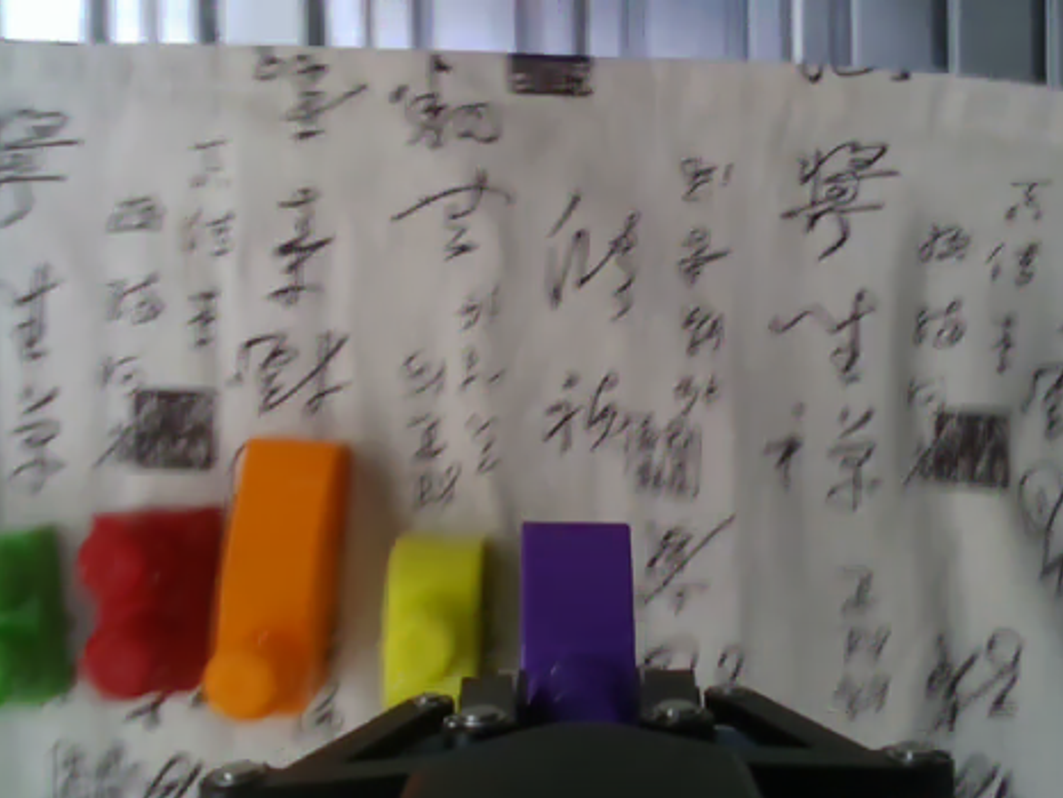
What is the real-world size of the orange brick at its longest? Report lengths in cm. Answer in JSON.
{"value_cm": 9.3}
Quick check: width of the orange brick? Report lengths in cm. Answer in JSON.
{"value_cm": 4.0}
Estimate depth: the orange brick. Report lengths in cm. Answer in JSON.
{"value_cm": 35.8}
